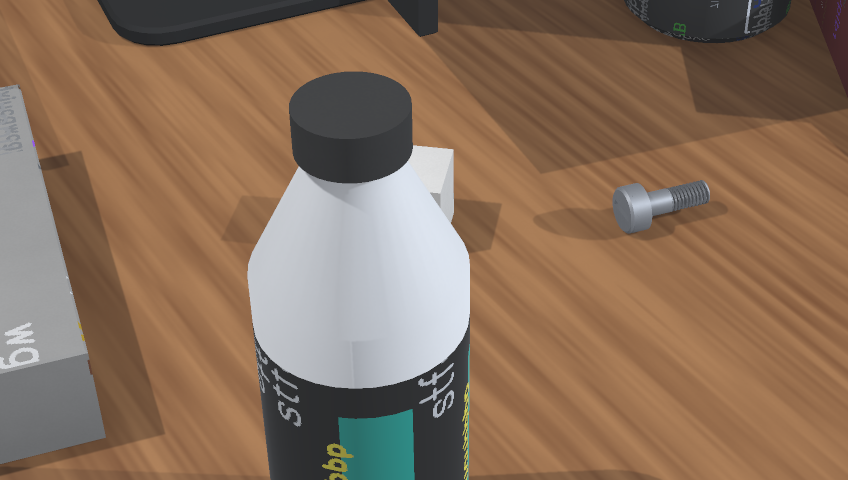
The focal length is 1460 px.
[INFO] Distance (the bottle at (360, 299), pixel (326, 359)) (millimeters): 19
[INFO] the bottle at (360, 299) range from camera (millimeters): 363
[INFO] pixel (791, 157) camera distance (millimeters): 625
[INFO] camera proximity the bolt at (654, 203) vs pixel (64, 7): bolt at (654, 203)
